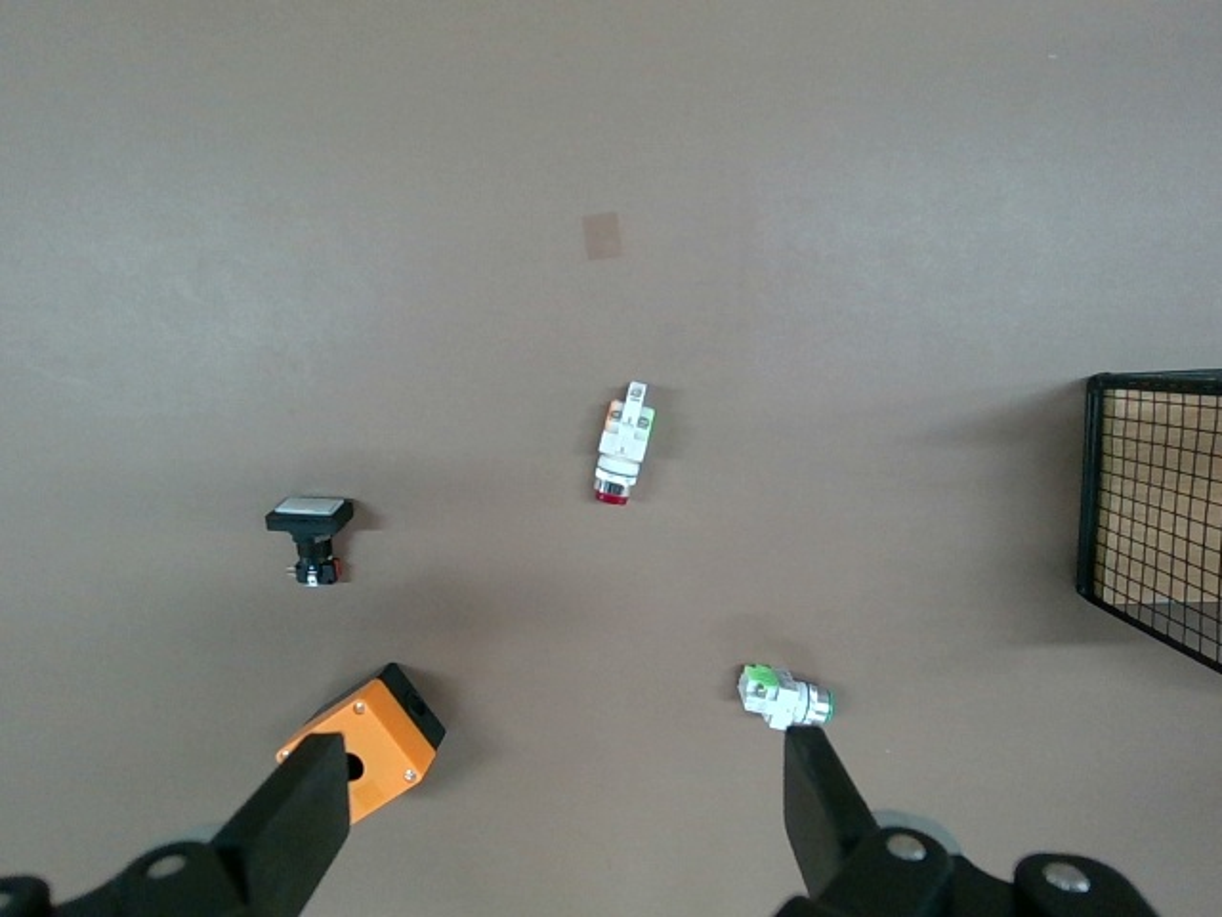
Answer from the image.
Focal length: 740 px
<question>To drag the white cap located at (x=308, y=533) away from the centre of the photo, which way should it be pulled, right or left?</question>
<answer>Left.</answer>
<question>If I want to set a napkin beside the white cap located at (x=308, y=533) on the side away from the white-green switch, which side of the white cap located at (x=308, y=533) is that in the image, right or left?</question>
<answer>Left.</answer>
